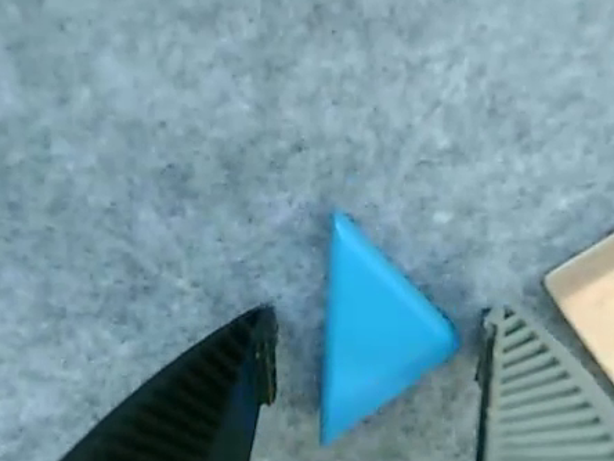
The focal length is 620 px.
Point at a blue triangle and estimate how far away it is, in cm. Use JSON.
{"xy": [376, 327], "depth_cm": 11.2}
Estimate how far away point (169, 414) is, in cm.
9.5
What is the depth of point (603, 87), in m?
0.102
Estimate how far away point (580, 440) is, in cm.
8.5
